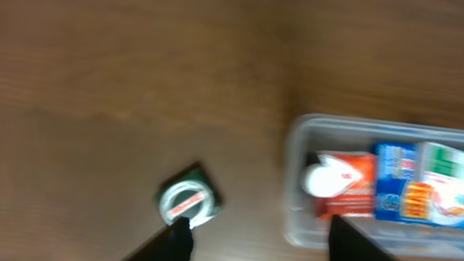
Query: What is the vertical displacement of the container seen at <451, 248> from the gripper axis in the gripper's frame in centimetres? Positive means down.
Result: +22.6
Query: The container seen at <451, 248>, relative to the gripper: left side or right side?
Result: right
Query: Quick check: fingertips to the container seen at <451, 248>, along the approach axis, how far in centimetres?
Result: 18.3
